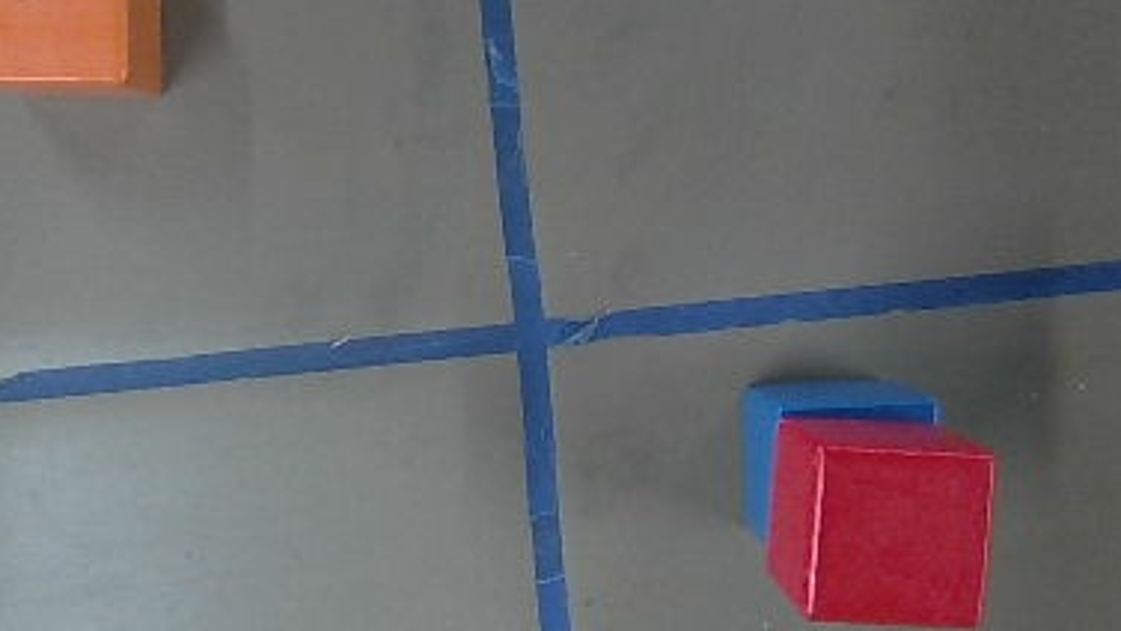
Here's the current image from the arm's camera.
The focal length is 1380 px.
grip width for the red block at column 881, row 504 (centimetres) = 6
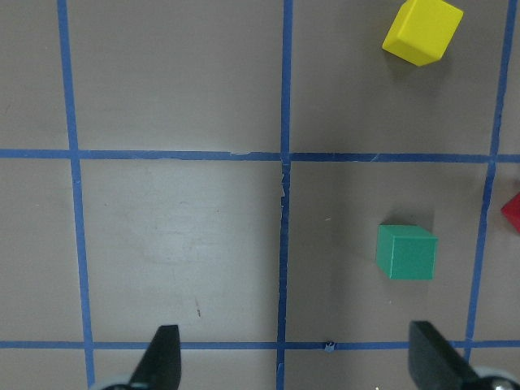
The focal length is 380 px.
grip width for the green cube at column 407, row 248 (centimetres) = 6
